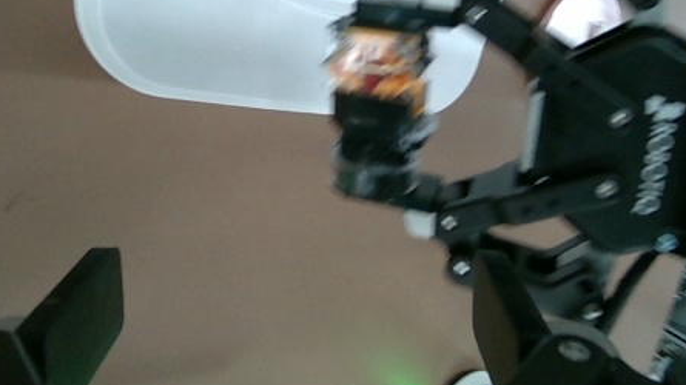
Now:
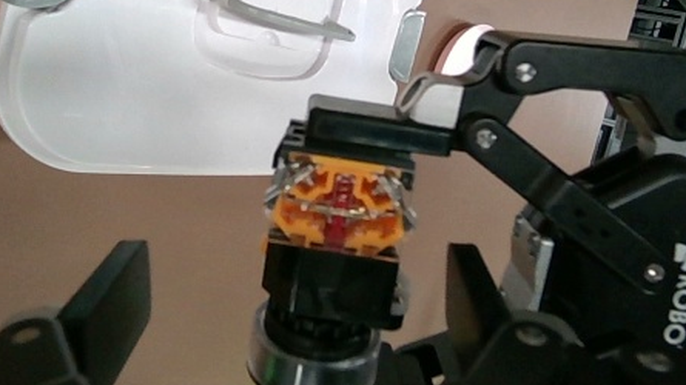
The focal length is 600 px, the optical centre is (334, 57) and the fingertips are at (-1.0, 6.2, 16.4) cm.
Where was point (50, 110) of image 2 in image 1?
[130, 34]
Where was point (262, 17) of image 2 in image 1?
out of view
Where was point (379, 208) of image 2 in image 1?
[398, 64]
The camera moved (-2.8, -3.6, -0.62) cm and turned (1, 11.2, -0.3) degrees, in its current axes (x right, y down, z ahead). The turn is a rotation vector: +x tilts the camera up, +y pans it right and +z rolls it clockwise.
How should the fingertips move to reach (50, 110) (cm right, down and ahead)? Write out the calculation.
Match in image 1: (130, 34)
Lens distortion: small
With the camera's turn undone = (130, 34) rotated by (-1, -11.2, 0.3) degrees = (-12, 41)
Disparity in y = 41 - 110 = -69 px
Pixels from centre = 41 - 57 = -16 px
Depth = (focal length * move down - pixels from centre * move ahead) / disparity = (600 * (-3.6) - (-16) * (-0.62)) / (-69) = (-2160 - 9.92) / (-69) = -2169.92 / (-69) = 31.4 cm
Right of the camera = (x - centre x) * depth / focal length = (50 - 334) * 31.4 / 600 = -14.9 cm
Down from the camera = (y - centre y) * depth / focal length = (110 - 57) * 31.4 / 600 = 2.8 cm
Offset = (right, down, depth) - fingertips = (-14.9, 2.8, 31.4) - (-1.0, 6.2, 16.4) = (-13.9, -3.4, 15.0) cm
If I closed now, would that point be between the fingertips? no
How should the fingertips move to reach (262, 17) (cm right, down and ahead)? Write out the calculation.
Match in image 1: out of view, so can't triangulate
Depth: about 36.0 cm
Right of the camera = (x - centre x) * depth / focal length = (262 - 334) * 36.0 / 600 = -4.3 cm
Down from the camera = (y - centre y) * depth / focal length = (17 - 57) * 36.0 / 600 = -2.4 cm
Offset = (right, down, depth) - fingertips = (-4.3, -2.4, 36.0) - (-1.0, 6.2, 16.4) = (-3.3, -8.6, 19.6) cm
If I closed now, would that point be between the fingertips? no
